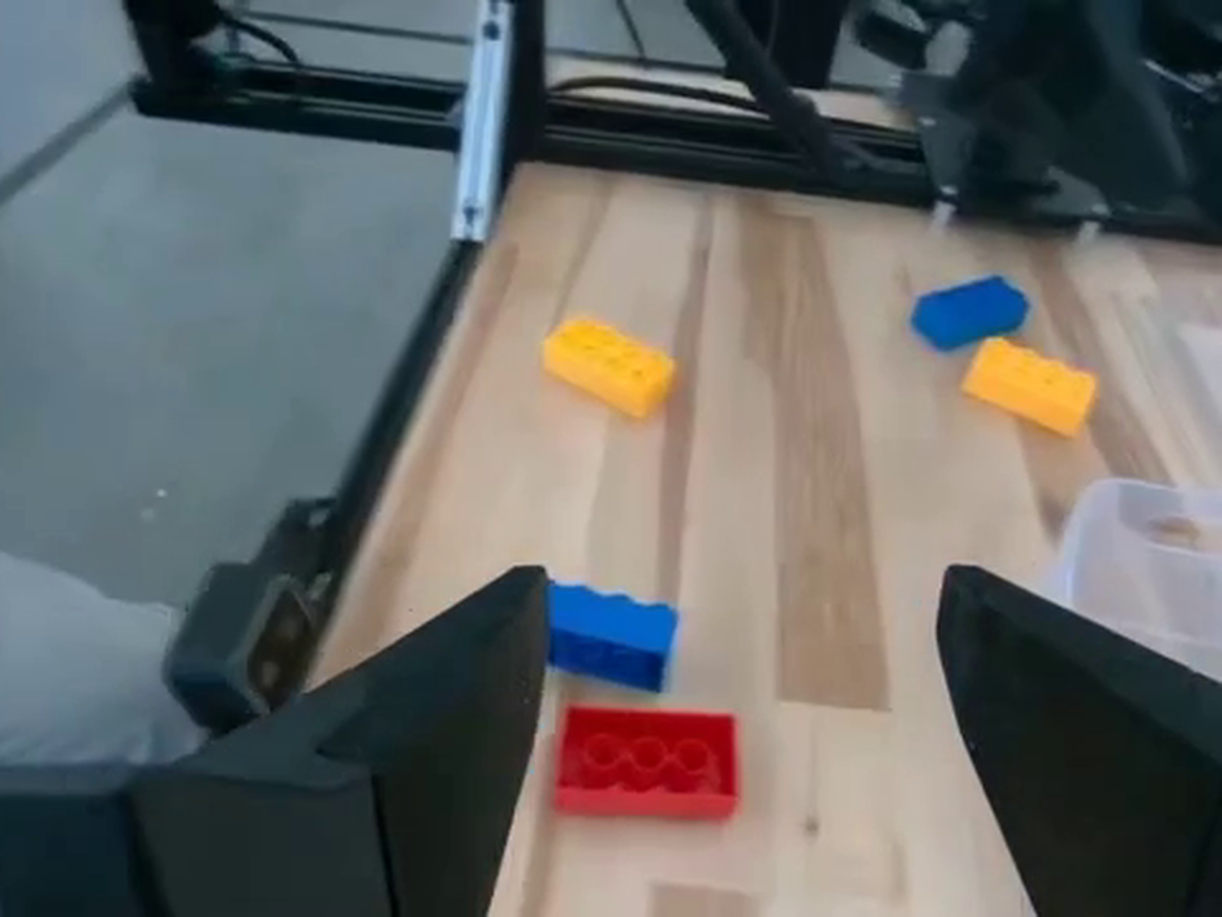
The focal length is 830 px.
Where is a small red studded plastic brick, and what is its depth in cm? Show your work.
Position in the image: (645, 762)
Endpoints: (559, 760), (737, 766)
Apparent span = sqrt((737 - 559)^2 + (766 - 760)^2) = 178 px
Real span ≈ 6.2 cm
Depth = focal length * real span / apparent span = 830 * 6.2 / 178 = 28.9 cm
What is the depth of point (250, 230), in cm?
194.9
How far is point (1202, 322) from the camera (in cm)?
53.9
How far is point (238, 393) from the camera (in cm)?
158.9
